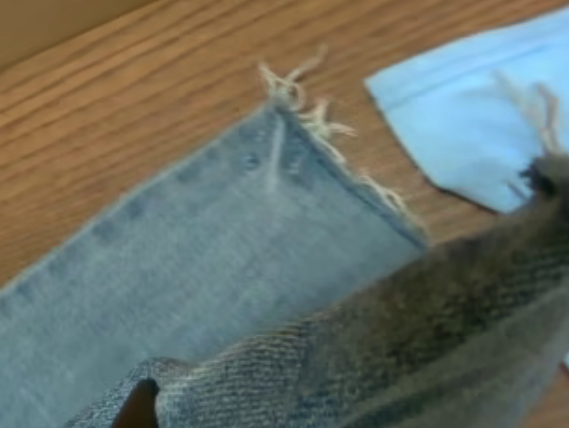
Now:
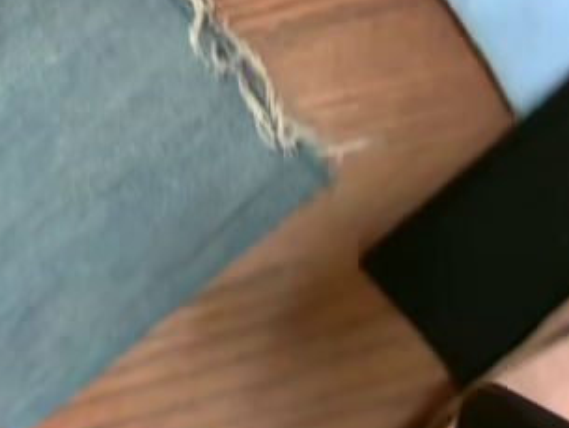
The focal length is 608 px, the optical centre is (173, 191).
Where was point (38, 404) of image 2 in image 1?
out of view
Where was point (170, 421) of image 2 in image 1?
out of view
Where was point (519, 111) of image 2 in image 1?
out of view
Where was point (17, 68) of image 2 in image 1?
[72, 371]
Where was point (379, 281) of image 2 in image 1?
out of view
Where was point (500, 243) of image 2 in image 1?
out of view
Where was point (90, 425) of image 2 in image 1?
out of view
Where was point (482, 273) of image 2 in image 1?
out of view
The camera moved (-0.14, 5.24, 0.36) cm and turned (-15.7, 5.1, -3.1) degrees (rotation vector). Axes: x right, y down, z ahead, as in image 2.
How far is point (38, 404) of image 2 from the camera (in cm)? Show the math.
Match in image 1: out of view, so can't triangulate
Estimated depth ≈ 24.6 cm
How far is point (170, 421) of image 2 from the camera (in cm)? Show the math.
Match in image 1: out of view, so can't triangulate
Estimated depth ≈ 23.5 cm
